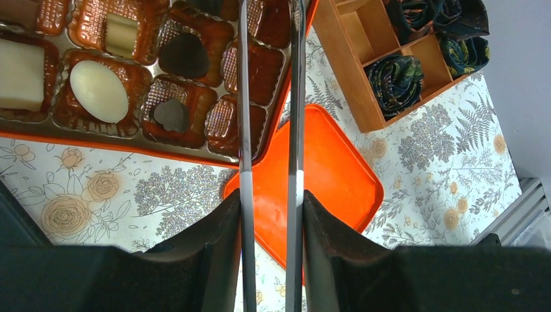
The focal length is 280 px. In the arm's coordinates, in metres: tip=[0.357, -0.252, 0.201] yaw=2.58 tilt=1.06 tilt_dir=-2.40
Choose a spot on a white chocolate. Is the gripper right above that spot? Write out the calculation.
White chocolate: pixel (96, 84)
Going straight down, the gripper lands at: (205, 195)
Offset right in the picture ≈ -0.092 m
Offset up in the picture ≈ 0.062 m
Picture right, in the arm's axes = (cos(yaw), sin(yaw)) = (cos(2.58), sin(2.58)) = (-0.846, 0.533)
Picture up, in the arm's axes = (-sin(yaw), cos(yaw)) = (-0.533, -0.846)
Move = offset right × picture right + offset up × picture up = -0.092 × (-0.846, 0.533) + 0.062 × (-0.533, -0.846) = (0.045, -0.101) m
Goal = tip + move = (0.357, -0.252) + (0.045, -0.101) = (0.402, -0.353) m
Distance to move = √(0.045² + (-0.101)²) = 0.111 m
Lined up (within 0.02 m)? 0.111 ≥ 0.02, so no
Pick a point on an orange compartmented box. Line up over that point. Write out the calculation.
Orange compartmented box: pixel (69, 30)
Going straight down, the gripper lands at: (205, 195)
Offset right in the picture ≈ -0.106 m
Offset up in the picture ≈ 0.090 m
Picture right, in the arm's axes = (cos(yaw), sin(yaw)) = (cos(2.58), sin(2.58)) = (-0.846, 0.533)
Picture up, in the arm's axes = (-sin(yaw), cos(yaw)) = (-0.533, -0.846)
Move = offset right × picture right + offset up × picture up = -0.106 × (-0.846, 0.533) + 0.090 × (-0.533, -0.846) = (0.042, -0.133) m
Goal = tip + move = (0.357, -0.252) + (0.042, -0.133) = (0.399, -0.385) m
Distance to move = √(0.042² + (-0.133)²) = 0.139 m
Lined up before the move (within 0.02 m)? 0.139 ≥ 0.02, so no
